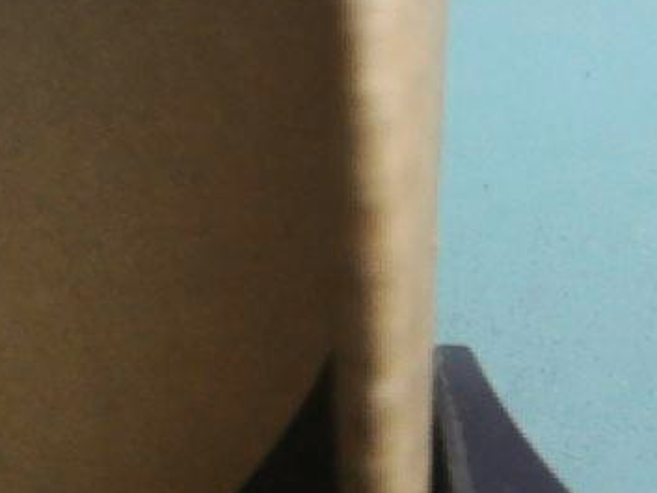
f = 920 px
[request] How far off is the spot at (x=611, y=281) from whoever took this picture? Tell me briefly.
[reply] About 43.0 cm from the camera.
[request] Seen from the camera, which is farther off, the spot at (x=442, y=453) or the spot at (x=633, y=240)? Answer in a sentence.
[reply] The spot at (x=633, y=240) is the farther one.
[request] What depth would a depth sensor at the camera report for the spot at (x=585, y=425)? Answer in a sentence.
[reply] The camera is 40.8 cm from the spot at (x=585, y=425).
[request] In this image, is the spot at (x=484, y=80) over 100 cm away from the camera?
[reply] no
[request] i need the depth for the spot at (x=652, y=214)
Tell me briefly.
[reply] About 44.3 cm from the camera.
